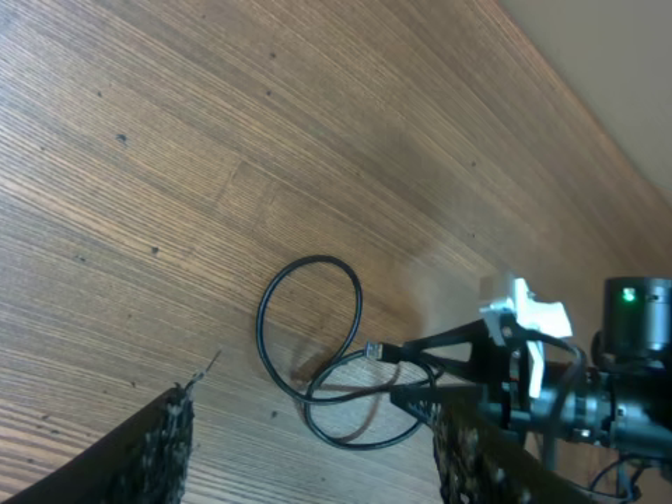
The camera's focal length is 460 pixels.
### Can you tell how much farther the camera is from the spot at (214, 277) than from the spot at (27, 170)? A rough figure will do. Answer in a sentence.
The spot at (214, 277) is 0.07 metres farther back.

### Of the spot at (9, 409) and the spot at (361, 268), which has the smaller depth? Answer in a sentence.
That would be the spot at (9, 409).

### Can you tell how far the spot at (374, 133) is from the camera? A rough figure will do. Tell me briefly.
0.41 metres.

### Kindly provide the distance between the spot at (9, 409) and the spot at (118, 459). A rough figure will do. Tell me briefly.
Close to 0.30 metres.

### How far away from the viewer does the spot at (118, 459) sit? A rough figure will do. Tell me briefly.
Approximately 0.06 metres.

